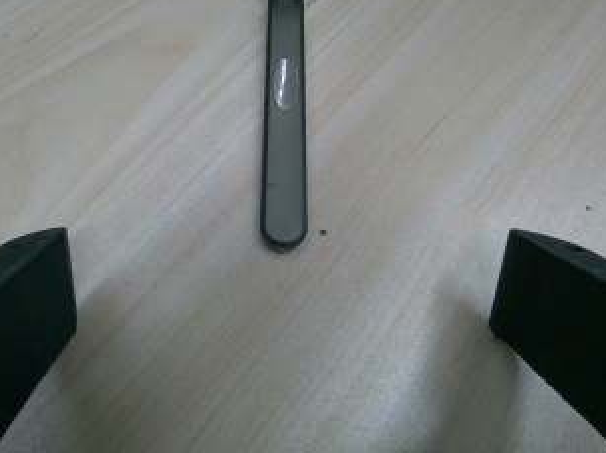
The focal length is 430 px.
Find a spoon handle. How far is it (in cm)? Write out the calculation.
Location: (285, 126)
Edge pixels: (265, 114), (305, 114)
Apparent size = 305 - 265 = 40 px
True size ≈ 1.1 cm
Depth = focal length · true size / apparent size = 430 · 1.1 / 40 = 11.8 cm
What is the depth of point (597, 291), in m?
0.065
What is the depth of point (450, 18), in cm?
14.2
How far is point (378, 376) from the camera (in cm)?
9.4
